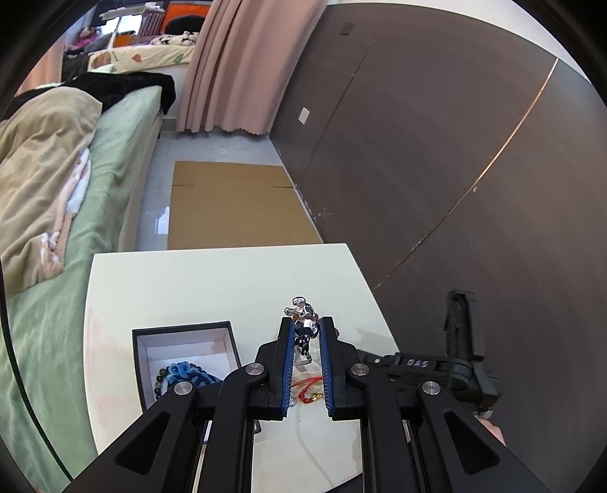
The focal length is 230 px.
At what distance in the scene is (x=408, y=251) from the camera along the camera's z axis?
2.286ft

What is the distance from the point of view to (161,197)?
90.7cm

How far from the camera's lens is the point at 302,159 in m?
1.22

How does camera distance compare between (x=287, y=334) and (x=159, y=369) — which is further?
(x=159, y=369)

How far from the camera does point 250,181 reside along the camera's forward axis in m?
1.20

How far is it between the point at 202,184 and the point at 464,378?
122.4cm

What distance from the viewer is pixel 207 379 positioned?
0.690 ft

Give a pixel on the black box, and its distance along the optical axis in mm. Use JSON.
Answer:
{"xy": [182, 334], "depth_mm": 205}

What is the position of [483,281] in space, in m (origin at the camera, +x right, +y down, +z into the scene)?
(0.465, 0.047, 0.479)

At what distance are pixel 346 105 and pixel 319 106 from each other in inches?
9.18

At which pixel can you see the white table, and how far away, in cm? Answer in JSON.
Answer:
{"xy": [213, 288], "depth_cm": 29.4}

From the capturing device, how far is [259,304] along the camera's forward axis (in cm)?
30.8

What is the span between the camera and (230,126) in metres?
1.37

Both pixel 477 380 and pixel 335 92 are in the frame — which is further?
pixel 335 92

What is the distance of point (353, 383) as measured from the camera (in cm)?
7.3

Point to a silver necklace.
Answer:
[304,329]

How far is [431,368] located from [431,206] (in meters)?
0.57

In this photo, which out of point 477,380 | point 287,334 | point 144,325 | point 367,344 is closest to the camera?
point 287,334

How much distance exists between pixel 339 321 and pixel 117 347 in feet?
1.00

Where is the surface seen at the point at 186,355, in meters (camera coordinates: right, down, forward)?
(-0.137, 0.105, 0.228)
